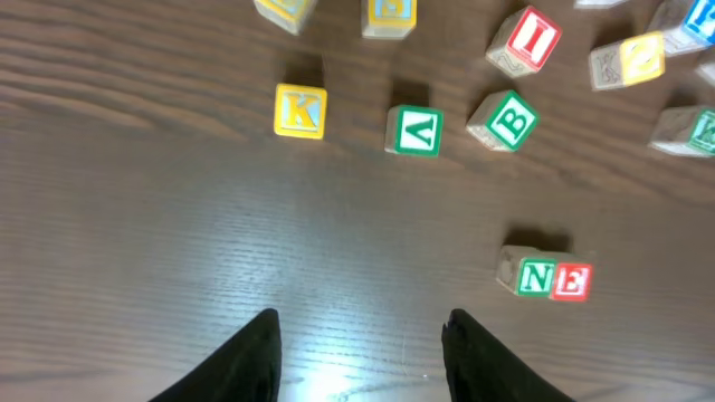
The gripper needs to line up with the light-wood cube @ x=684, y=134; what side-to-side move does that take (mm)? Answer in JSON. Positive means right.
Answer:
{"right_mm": 243}
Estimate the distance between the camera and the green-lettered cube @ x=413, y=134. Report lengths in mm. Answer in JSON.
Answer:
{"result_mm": 235}
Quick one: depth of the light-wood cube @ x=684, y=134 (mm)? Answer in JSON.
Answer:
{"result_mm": 268}
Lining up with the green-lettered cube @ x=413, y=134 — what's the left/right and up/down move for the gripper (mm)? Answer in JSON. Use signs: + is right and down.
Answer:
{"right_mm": 35, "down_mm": -8}
